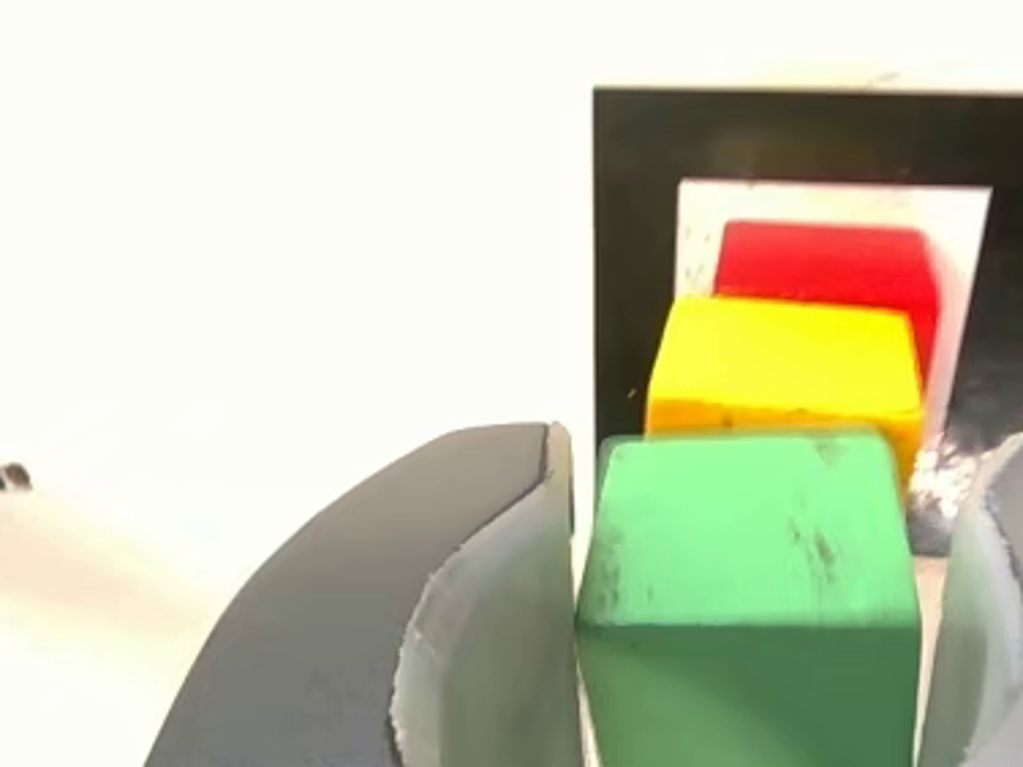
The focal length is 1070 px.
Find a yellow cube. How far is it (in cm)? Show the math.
Location: (744, 363)
Endpoints: (663, 348), (920, 406)
Apparent span = √((920 − 663)² + (406 − 348)²) = 263 px
True span ≈ 4.1 cm
Distance = focal length × true span ÷ apparent span = 1070 × 4.1 ÷ 263 = 16.7 cm
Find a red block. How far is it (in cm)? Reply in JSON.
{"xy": [774, 259], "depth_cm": 20.2}
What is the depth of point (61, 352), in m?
0.271
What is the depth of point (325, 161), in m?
0.230
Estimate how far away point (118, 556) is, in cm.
30.6
